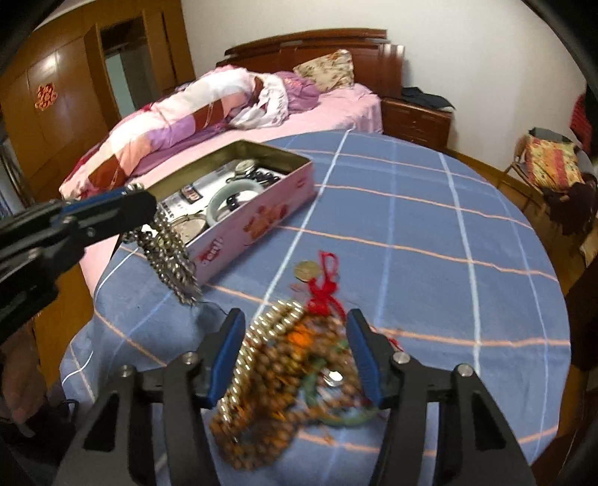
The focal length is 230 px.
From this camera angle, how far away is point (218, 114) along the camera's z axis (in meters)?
0.867

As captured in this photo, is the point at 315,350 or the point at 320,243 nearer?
the point at 315,350

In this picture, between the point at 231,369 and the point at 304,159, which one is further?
the point at 304,159

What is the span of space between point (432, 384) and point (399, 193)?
248 mm

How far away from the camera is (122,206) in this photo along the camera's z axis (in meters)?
0.084

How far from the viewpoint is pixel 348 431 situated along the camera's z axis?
109 millimetres

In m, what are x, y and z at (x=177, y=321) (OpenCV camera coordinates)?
(-0.098, 0.056, 0.174)

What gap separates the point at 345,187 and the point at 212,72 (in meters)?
1.050

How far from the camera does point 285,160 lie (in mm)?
280

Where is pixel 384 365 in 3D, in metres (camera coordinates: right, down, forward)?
(0.034, 0.040, 0.072)

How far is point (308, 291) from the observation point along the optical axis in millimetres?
185

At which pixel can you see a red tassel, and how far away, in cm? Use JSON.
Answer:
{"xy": [327, 289], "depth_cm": 17.8}

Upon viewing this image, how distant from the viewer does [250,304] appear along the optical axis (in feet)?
0.603

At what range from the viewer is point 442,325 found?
0.481ft

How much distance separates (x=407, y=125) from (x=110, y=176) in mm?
1789

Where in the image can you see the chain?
(170,254)

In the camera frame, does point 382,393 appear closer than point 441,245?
Yes

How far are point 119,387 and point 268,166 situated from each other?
314 millimetres

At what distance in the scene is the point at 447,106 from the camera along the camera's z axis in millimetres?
1102
